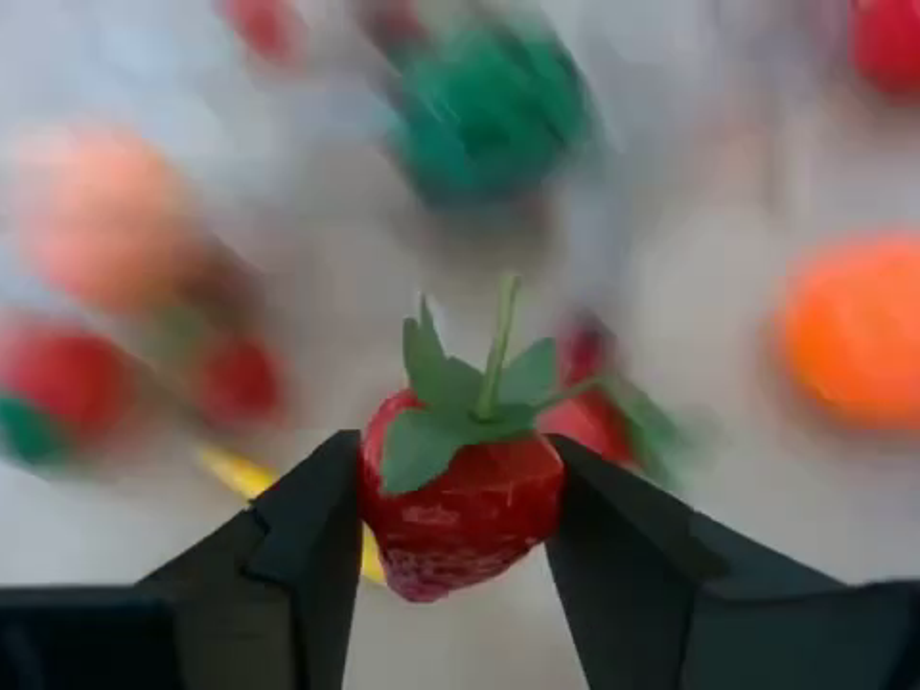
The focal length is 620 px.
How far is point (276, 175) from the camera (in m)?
0.23
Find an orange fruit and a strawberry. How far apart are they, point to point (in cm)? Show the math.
Orange fruit: at (892, 305), depth ≈ 15.3 cm
Strawberry: at (460, 476), depth ≈ 8.0 cm
Gap across the image ≈ 11.9 cm
Depth gap = 15.3 - 8.0 = 7.3 cm
Total distance = √(gap across the image² + depth gap²) = √(11.9² + 7.3²) = 14.0 cm
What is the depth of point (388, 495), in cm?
8.1
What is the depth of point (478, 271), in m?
0.21
